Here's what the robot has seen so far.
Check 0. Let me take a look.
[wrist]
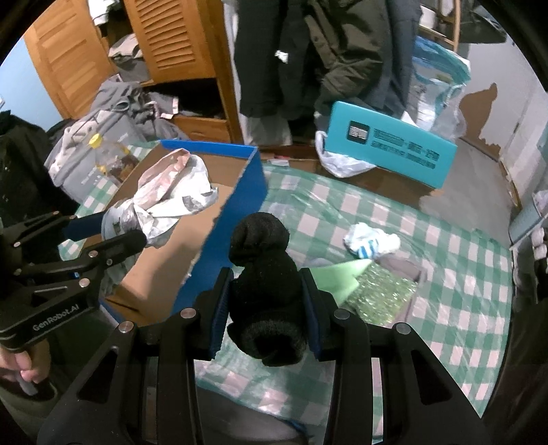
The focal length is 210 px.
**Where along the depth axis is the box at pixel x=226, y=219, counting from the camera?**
That's 26.1 cm.

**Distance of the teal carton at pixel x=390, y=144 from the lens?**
Roughly 41.8 cm from the viewpoint.

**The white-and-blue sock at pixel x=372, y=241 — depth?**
That's 28.3 cm.

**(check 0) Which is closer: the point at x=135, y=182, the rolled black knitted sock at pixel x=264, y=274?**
the rolled black knitted sock at pixel x=264, y=274

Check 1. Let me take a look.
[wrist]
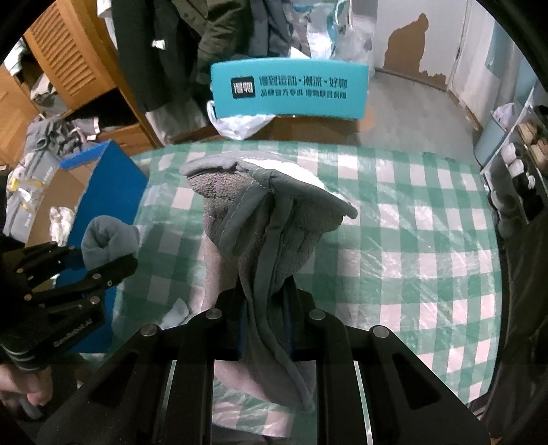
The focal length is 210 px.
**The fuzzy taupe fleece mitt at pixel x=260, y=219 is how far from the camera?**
9.6 cm or so.

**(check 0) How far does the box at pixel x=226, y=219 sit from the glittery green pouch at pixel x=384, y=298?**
22.6 cm or so.

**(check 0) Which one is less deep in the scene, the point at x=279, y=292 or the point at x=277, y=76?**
The point at x=279, y=292 is the nearer one.

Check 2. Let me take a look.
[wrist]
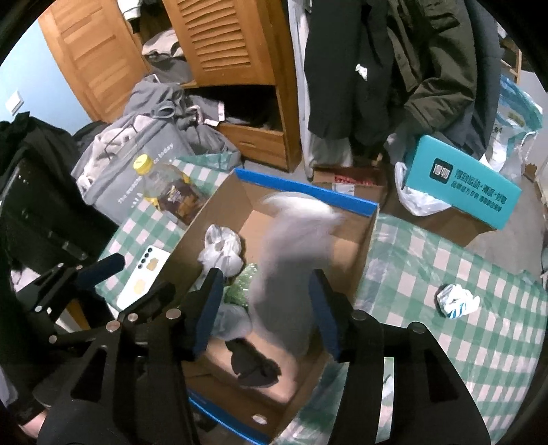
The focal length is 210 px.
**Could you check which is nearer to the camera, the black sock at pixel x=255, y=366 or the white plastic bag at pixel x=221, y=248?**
The black sock, it seems.

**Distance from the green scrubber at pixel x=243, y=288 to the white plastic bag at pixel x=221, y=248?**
Best guess: 7.0 cm.

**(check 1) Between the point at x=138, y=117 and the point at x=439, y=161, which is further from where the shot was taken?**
Looks like the point at x=138, y=117.

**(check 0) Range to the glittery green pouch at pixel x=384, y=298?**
22.5 cm or so.

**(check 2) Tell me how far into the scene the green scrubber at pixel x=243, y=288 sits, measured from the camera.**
It's 30.5 cm away.

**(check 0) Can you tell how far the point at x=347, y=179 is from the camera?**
The camera is 55.3 cm from the point at x=347, y=179.

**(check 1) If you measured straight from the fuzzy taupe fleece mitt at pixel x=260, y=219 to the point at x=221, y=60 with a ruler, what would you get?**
Somewhere around 44.3 cm.

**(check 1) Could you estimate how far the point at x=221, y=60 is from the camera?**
The camera is 35.3 cm from the point at x=221, y=60.

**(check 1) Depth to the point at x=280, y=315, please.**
Around 10.2 cm.

